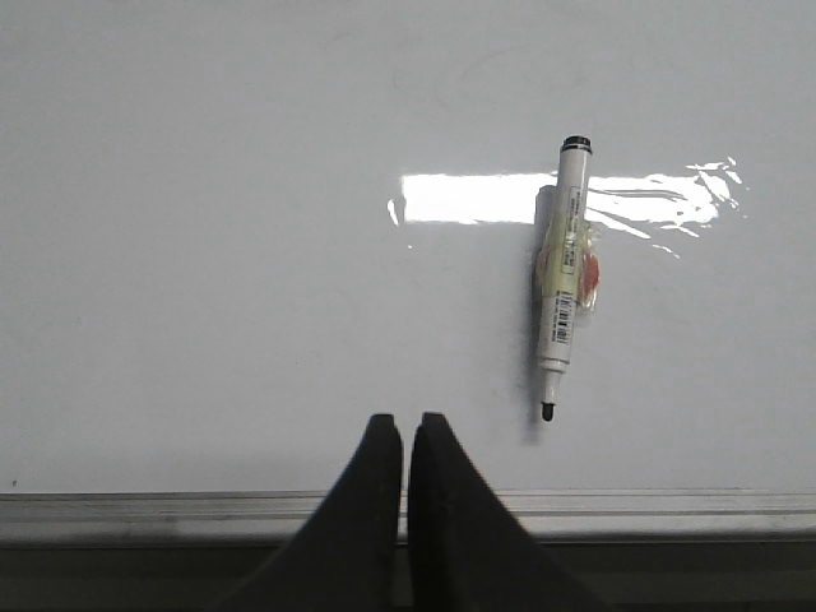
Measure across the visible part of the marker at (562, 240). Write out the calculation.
Actual size ≈ 13.2 cm
Edge pixels: (547, 420), (572, 137)
Size in pixels = √((572 - 547)² + (420 - 137)²) = 284 px
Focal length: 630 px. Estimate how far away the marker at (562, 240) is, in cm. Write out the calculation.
Depth = focal length × actual size / size in pixels = 630 × 13.2 / 284 = 29.3 cm
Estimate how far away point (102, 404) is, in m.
0.28
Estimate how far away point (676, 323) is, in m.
0.31
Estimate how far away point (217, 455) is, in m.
0.27
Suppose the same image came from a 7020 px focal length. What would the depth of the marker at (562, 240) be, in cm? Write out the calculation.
Depth = focal length × actual size / size in pixels = 7020 × 13.2 / 284 = 326.3 cm
